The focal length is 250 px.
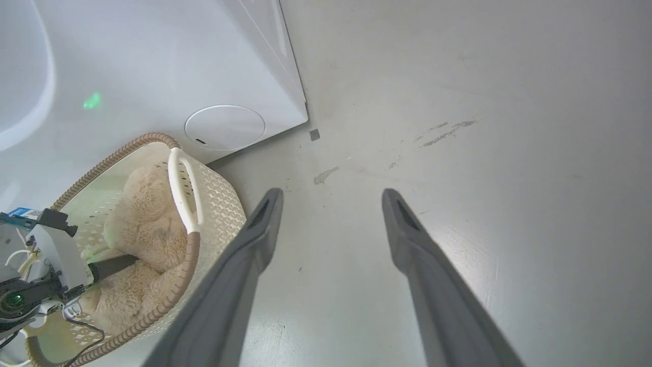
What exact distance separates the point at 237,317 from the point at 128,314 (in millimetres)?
387

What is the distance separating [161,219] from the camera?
353 millimetres

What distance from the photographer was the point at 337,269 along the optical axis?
1.146ft

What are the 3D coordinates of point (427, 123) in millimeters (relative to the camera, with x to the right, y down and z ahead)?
(156, -87, 372)

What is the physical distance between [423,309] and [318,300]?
1.009 feet

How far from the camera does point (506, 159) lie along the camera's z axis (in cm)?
32.3

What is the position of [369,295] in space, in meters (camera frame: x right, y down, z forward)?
(0.061, 0.151, 0.326)

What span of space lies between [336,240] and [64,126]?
37.2 cm

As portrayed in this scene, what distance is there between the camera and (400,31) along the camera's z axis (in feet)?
1.43

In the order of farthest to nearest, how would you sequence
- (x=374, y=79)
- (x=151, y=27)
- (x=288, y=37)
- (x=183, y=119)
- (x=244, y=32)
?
1. (x=288, y=37)
2. (x=374, y=79)
3. (x=183, y=119)
4. (x=244, y=32)
5. (x=151, y=27)

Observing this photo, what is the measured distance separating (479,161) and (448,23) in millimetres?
249

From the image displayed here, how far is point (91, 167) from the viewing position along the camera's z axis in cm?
36.8

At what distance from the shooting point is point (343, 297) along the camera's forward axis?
1.102 ft

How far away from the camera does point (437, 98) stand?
0.38 metres

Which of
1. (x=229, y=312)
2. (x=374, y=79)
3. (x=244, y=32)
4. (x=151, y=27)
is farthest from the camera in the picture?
(x=374, y=79)

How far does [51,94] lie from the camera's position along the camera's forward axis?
24.6 centimetres

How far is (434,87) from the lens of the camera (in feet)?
1.26

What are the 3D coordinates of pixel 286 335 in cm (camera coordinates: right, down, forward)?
(-5.2, 21.5, 34.5)

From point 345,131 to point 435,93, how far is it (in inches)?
5.91

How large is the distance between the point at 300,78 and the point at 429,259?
0.47 metres

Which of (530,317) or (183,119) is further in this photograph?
(183,119)

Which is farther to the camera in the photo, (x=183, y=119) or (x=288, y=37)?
(x=288, y=37)

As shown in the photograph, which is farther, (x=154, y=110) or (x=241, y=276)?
(x=154, y=110)
